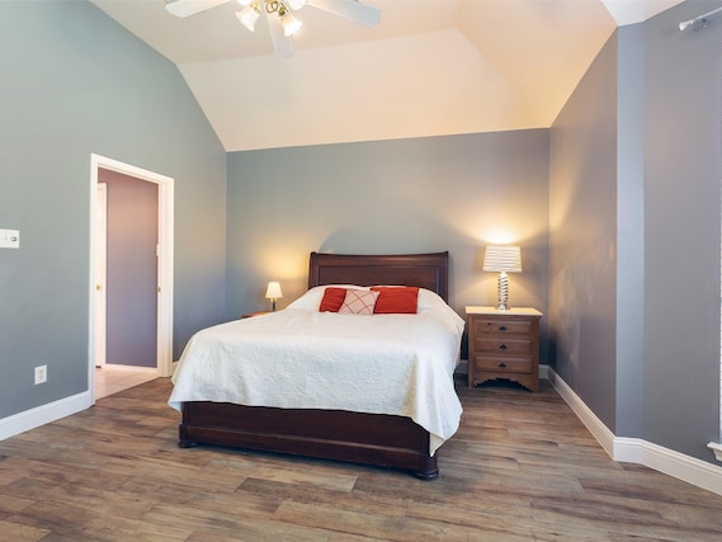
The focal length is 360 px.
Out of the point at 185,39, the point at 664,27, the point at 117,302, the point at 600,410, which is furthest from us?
the point at 117,302

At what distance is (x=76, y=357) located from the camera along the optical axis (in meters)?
2.83

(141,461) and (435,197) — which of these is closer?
(141,461)

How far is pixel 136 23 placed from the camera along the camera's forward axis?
10.1ft

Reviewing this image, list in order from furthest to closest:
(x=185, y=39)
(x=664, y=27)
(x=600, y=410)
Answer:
1. (x=185, y=39)
2. (x=600, y=410)
3. (x=664, y=27)

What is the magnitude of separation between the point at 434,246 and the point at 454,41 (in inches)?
76.1

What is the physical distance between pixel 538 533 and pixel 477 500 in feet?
0.93

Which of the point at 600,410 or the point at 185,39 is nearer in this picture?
the point at 600,410

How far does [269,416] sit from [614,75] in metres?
2.87

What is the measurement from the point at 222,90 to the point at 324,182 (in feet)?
4.70

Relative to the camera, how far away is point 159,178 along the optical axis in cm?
354

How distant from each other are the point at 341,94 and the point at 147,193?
2328 mm

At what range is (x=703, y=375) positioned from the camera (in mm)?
1824

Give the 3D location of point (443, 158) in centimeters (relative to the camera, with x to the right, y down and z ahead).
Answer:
(91, -124, 396)

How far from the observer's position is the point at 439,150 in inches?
156

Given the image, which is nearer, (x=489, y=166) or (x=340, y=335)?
(x=340, y=335)

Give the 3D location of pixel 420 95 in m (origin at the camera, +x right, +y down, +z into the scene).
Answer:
(0.61, -1.77, 3.64)

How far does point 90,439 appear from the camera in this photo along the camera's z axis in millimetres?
2339

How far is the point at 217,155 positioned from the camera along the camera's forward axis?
442cm

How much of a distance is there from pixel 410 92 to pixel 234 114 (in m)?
2.01

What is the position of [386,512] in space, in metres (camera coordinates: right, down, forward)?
(0.12, 1.09, 1.63)

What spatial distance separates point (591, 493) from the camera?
176cm

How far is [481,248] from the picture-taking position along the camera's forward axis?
152 inches
